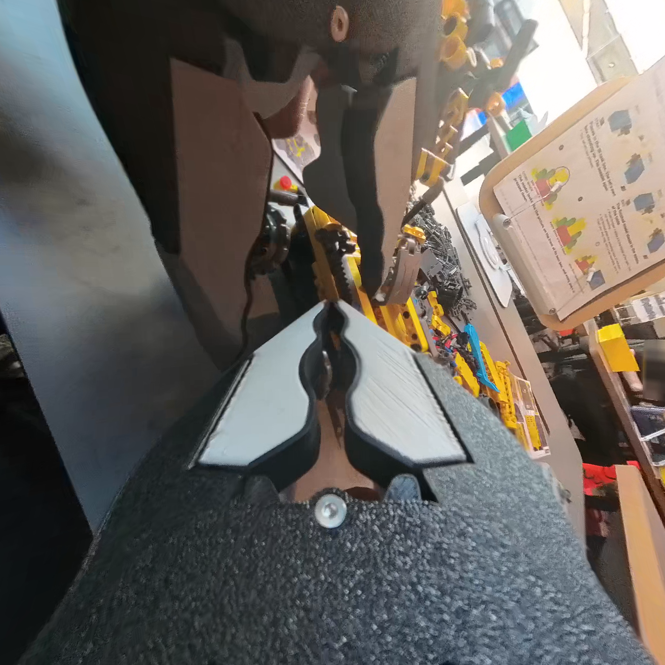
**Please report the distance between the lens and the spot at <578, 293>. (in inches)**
19.5 inches.

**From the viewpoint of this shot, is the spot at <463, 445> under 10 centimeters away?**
Yes.

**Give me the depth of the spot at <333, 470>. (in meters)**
0.176 meters.

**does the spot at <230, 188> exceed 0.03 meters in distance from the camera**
Yes.

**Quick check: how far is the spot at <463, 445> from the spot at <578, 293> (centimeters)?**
59.6 centimeters.

